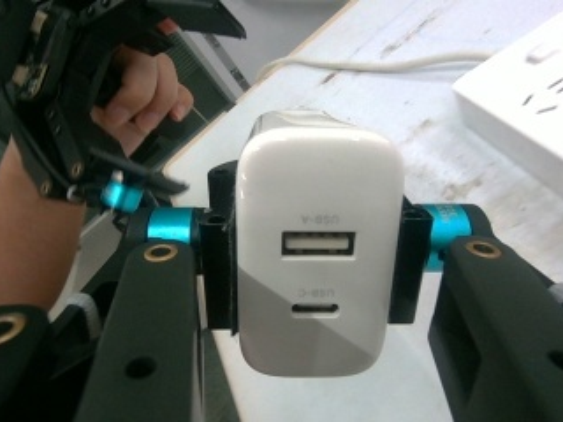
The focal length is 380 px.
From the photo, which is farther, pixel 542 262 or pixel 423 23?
pixel 423 23

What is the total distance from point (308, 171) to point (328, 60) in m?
0.429

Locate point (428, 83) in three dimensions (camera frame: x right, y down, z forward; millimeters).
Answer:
(119, -104, 314)

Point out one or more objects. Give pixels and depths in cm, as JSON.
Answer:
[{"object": "charger", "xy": [319, 238], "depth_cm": 8.1}]

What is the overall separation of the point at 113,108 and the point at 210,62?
1.737 metres

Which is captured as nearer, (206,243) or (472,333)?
(472,333)

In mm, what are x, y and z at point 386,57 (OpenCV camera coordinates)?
(105, -154, 385)

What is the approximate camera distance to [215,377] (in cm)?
24.4

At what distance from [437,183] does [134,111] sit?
0.619 ft

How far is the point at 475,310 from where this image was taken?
0.064 metres

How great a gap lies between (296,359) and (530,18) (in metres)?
0.329

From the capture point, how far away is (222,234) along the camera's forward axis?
0.085 m

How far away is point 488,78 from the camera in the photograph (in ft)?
0.750

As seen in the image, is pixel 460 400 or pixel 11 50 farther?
pixel 11 50

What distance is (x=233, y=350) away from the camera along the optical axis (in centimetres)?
24.5

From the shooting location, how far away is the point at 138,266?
7.1 cm

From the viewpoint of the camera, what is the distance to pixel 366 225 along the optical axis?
0.261ft

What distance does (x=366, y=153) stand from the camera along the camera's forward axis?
7.5 cm
